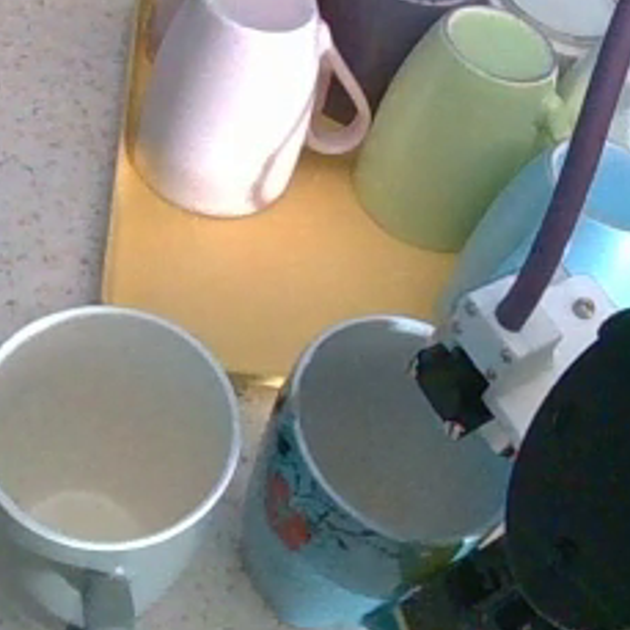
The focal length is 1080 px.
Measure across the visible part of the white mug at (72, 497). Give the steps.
Physical span ~ 9.2 cm
Endpoints: (25, 601), (156, 316)
Apparent span = sqrt((156 - 25)**2 + (601 - 316)**2) = 314 px
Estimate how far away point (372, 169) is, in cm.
53.8
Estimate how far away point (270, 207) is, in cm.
53.0
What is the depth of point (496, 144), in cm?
49.6
